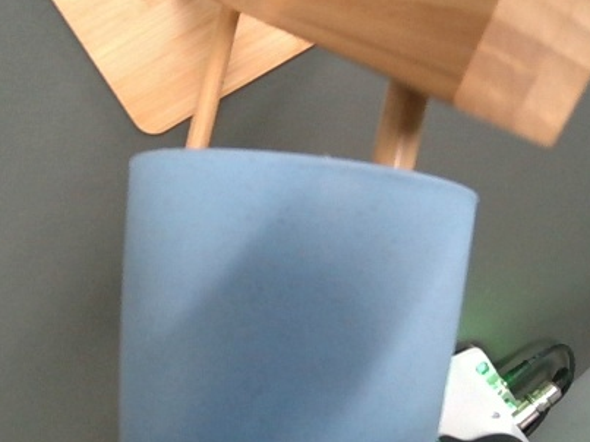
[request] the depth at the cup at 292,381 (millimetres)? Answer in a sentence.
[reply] Looking through the camera, the cup at 292,381 is about 87 millimetres away.
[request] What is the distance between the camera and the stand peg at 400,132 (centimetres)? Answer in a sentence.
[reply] The z-distance from the camera to the stand peg at 400,132 is 12.0 centimetres.
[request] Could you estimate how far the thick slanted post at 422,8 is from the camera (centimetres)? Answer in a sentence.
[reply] In this image, the depth of the thick slanted post at 422,8 is roughly 10.6 centimetres.
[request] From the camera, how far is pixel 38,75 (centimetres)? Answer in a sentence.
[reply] From the viewpoint of this photo, pixel 38,75 is 38.1 centimetres away.
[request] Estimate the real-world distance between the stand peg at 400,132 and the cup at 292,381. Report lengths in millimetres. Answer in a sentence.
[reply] The cup at 292,381 lies at a distance from the stand peg at 400,132 of about 59 millimetres.
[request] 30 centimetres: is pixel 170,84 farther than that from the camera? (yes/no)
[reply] Yes
